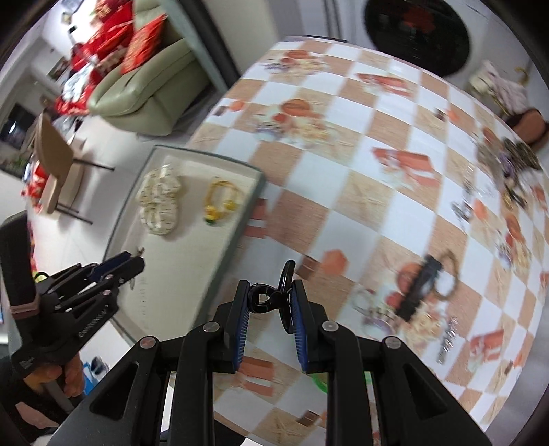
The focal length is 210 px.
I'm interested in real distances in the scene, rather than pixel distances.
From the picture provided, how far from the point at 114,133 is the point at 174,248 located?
6.345 feet

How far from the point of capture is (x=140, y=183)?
302 millimetres

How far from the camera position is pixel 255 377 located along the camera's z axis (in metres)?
0.223

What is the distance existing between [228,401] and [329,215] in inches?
11.17

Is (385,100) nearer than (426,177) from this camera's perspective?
No

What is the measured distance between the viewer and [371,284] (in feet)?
0.715

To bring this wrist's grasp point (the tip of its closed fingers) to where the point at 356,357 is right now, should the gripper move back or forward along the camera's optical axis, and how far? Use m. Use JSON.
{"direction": "back", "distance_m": 0.074}

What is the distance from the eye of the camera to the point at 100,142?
1.445 meters

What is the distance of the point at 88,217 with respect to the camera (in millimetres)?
1222

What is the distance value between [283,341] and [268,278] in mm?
79

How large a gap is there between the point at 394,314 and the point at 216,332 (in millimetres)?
219

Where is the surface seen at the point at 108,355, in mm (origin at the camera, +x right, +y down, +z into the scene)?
(-1091, 823, 940)

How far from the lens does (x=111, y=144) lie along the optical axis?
135.3cm

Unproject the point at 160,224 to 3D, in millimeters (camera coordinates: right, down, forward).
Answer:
(-154, -15, 273)

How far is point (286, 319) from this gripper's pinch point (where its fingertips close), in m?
0.020

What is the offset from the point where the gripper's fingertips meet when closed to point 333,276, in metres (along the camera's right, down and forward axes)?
(0.072, 0.011, 0.102)

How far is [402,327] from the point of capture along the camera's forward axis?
0.196 metres

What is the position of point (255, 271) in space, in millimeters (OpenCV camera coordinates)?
(-17, 45, 253)

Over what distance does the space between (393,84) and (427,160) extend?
0.167 metres

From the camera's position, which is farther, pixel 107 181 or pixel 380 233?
pixel 107 181

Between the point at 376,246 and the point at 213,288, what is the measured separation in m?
0.199

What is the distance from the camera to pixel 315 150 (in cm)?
26.8

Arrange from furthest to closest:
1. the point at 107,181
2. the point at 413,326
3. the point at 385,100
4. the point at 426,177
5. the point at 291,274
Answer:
the point at 107,181
the point at 385,100
the point at 426,177
the point at 413,326
the point at 291,274

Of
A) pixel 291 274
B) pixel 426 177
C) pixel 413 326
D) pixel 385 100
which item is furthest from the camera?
pixel 385 100

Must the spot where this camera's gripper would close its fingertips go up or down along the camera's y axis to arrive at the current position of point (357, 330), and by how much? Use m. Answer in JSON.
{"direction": "down", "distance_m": 0.074}

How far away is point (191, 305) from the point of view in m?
0.258

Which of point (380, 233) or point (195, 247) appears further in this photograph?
point (195, 247)
